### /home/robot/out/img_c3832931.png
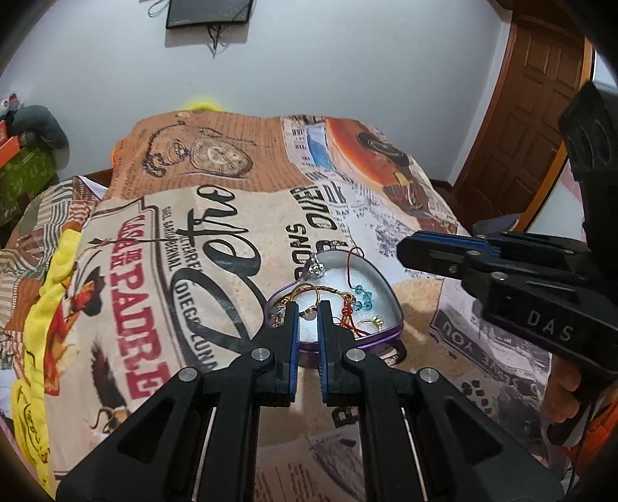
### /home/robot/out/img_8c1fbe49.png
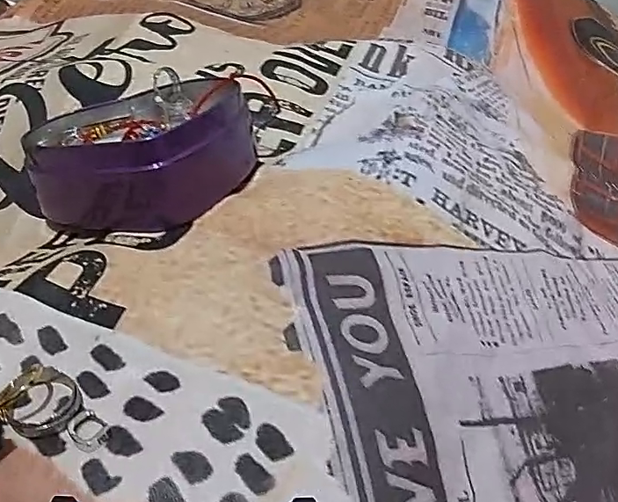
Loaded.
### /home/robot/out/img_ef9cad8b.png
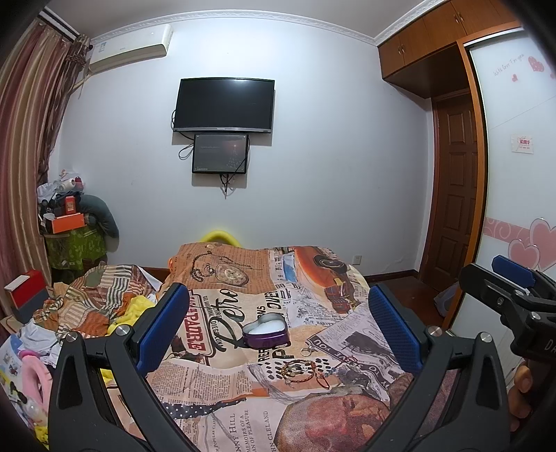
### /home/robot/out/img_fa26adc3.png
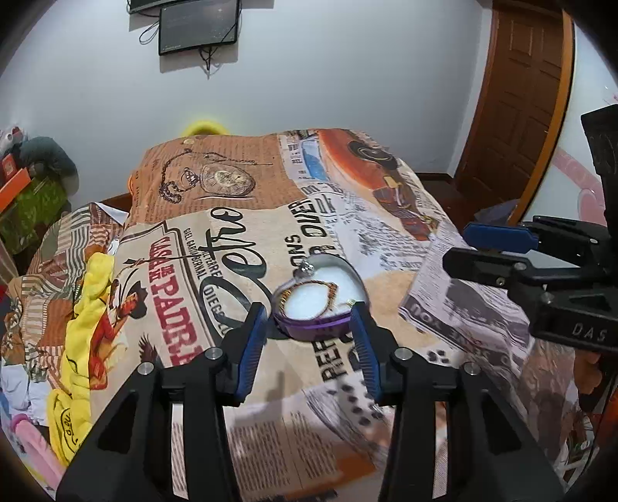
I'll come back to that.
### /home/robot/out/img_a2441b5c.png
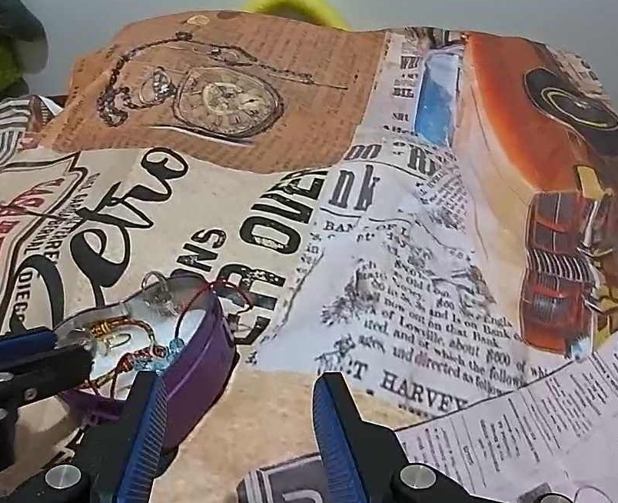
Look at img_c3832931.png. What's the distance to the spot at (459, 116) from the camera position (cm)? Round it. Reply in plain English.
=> Its depth is about 144 cm.
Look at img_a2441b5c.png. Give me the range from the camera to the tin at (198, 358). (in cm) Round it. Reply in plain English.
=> I'd say 21 cm.
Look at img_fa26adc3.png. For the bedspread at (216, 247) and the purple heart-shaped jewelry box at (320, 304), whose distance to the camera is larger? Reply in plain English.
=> the bedspread
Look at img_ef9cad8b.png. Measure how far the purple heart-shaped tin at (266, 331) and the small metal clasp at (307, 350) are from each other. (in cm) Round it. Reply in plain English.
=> I get 9 cm.
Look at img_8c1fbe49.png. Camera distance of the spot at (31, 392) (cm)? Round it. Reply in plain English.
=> I'd say 13 cm.
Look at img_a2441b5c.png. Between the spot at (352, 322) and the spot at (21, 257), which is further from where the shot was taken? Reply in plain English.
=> The farther one is the spot at (21, 257).
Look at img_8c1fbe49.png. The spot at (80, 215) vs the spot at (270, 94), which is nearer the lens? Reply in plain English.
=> The spot at (80, 215) is in front.
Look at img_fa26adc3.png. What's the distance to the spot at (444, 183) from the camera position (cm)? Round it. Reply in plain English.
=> 196 cm from the camera.
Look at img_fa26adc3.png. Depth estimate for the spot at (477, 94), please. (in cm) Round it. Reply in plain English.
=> That's 132 cm.
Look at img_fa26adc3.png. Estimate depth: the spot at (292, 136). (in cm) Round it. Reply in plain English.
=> I'd say 72 cm.
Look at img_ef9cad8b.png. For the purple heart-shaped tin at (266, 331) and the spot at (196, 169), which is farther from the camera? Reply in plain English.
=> Looks like the spot at (196, 169).
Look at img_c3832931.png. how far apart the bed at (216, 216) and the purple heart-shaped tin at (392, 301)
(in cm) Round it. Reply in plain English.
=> Just about 23 cm.
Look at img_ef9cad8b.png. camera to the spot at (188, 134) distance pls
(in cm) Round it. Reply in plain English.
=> Approximately 140 cm.
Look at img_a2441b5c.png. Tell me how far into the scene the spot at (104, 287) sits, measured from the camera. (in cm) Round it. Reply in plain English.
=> Roughly 29 cm from the viewpoint.
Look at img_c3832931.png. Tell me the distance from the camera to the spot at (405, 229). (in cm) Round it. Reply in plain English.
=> Its depth is about 33 cm.
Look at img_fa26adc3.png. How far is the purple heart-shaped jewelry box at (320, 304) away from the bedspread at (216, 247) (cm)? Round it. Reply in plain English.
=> Around 18 cm, point to point.
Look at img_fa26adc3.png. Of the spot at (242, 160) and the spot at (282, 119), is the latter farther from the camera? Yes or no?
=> Yes.
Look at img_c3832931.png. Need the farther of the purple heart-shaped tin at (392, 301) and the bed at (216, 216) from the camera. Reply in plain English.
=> The bed is the farther one.
